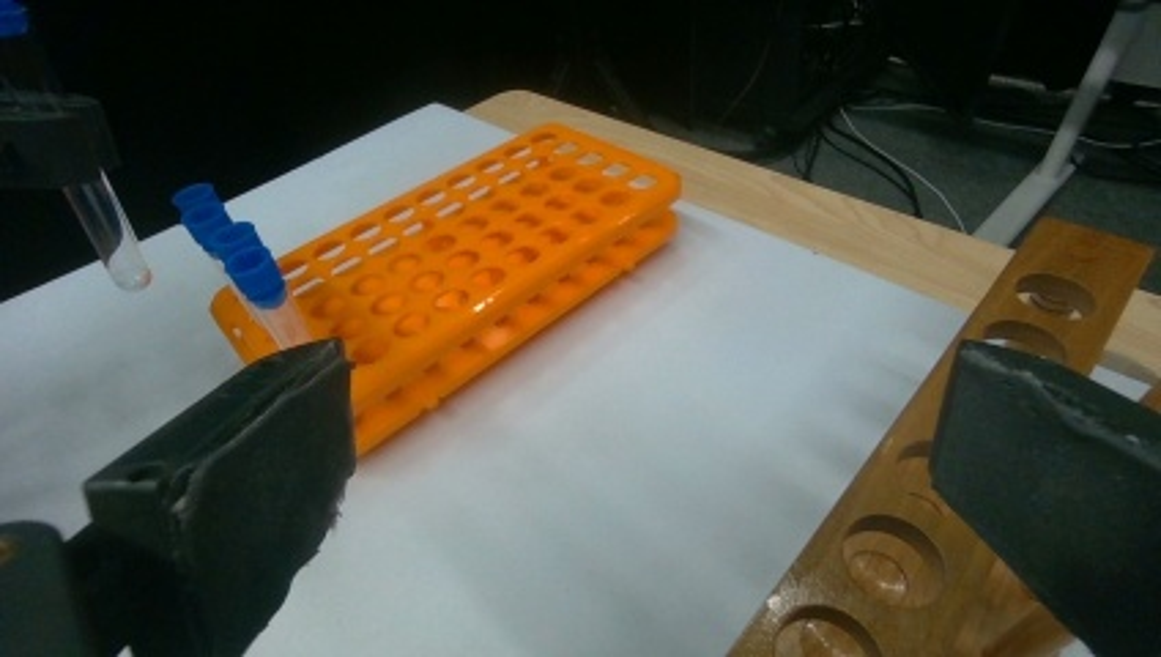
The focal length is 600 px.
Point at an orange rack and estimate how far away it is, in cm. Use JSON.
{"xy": [458, 266], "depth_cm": 31.0}
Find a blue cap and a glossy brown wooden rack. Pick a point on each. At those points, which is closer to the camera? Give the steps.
Blue cap: at (253, 266), depth ≈ 21.4 cm
Glossy brown wooden rack: at (896, 587), depth ≈ 13.9 cm
Comparison: 13.9 < 21.4
Closer: glossy brown wooden rack
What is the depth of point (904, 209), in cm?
141.0
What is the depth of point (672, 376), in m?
0.300
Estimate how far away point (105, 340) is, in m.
0.371
